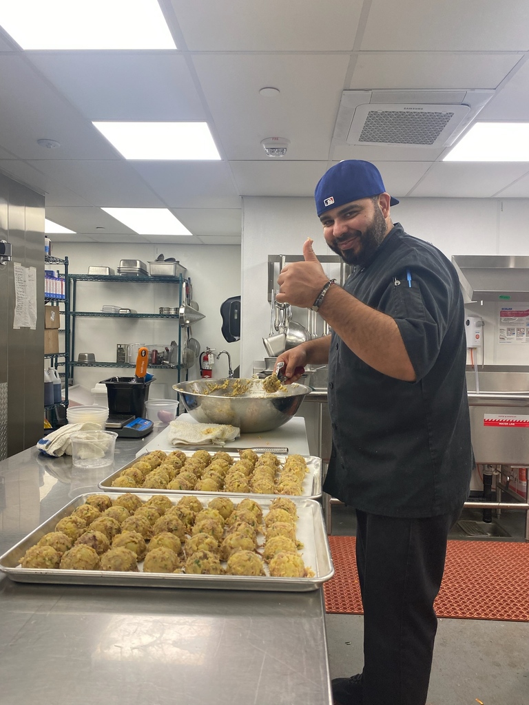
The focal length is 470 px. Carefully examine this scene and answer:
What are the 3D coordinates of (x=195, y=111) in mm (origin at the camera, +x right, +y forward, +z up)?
(-368, 2480, 1281)

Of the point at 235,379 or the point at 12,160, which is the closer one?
the point at 235,379

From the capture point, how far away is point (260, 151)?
9.91ft

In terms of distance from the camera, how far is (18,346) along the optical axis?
3.74 meters

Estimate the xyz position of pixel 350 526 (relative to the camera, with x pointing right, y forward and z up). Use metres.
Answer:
(0.61, 3.31, -1.23)

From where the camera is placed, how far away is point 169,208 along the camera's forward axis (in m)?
4.39

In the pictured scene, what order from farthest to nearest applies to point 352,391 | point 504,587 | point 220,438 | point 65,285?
point 65,285 → point 504,587 → point 220,438 → point 352,391

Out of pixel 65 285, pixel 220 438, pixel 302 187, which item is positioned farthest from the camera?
pixel 65 285

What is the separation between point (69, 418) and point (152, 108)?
5.52ft

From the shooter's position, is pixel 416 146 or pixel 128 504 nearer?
pixel 128 504

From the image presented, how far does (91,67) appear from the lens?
2068 millimetres

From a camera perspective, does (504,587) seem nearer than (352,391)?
No

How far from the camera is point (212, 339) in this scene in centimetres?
620

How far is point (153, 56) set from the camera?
1.99 meters

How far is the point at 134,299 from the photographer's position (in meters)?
6.02

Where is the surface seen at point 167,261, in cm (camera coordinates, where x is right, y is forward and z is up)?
(-115, 554, 108)

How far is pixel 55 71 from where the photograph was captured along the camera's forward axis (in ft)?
6.94

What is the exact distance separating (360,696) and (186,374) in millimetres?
4660

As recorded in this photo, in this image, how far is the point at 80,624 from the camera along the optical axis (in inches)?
26.1

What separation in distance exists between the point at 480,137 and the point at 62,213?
12.4ft

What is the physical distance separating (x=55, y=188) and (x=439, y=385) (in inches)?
147

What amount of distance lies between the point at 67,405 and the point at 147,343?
4.64ft

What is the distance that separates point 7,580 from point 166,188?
3.46 m
